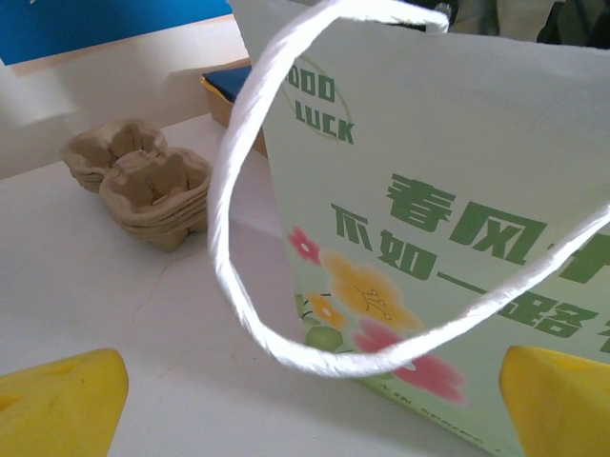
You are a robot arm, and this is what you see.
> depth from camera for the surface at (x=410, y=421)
0.262 meters
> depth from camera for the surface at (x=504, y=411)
0.191 meters
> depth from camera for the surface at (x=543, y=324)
0.131 meters
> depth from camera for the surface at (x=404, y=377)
0.231 meters
